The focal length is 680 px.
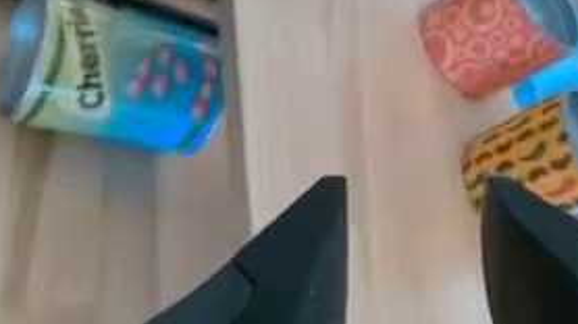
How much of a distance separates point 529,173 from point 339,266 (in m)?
0.224

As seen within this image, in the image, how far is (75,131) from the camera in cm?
34.4

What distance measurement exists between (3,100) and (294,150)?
0.176m

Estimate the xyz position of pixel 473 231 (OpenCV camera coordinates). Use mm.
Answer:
(85, 31, 304)

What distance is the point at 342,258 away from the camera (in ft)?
0.300

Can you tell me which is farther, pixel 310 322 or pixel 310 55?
pixel 310 55

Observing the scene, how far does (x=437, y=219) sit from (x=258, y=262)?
0.745 feet

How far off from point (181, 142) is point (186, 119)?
0.64 inches

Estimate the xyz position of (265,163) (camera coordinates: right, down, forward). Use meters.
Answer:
(-0.008, 0.000, 0.244)

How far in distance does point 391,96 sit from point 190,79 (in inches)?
4.20

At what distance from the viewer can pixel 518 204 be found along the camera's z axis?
3.58 inches

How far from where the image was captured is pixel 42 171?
0.350 metres

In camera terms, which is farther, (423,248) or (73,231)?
(73,231)

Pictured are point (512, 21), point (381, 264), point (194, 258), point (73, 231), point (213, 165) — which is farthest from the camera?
point (213, 165)

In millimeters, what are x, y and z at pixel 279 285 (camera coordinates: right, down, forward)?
(-1, 12, 70)

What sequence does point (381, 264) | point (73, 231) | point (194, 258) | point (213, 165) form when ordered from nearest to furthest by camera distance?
1. point (381, 264)
2. point (73, 231)
3. point (194, 258)
4. point (213, 165)

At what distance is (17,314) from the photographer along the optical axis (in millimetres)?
317

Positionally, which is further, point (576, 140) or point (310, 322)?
point (576, 140)

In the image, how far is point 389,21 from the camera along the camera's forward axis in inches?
13.12

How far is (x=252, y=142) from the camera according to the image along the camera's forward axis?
0.799 ft

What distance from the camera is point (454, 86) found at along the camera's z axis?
0.345 m

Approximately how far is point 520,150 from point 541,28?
0.206 feet

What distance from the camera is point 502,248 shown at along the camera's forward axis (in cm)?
9.1
